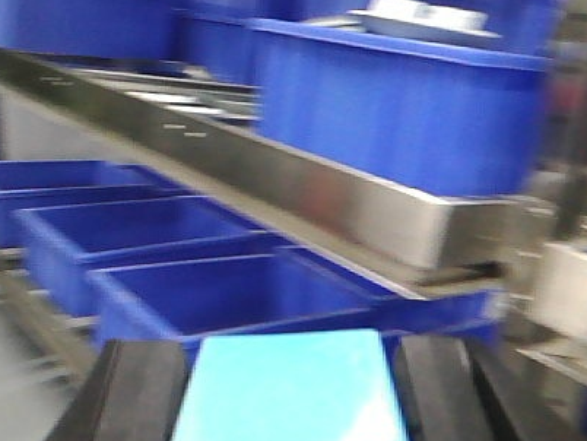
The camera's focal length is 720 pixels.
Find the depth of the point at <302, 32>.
33.4 inches
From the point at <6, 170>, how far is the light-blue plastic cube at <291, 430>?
85.1 inches
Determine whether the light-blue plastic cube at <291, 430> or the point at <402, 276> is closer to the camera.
the light-blue plastic cube at <291, 430>
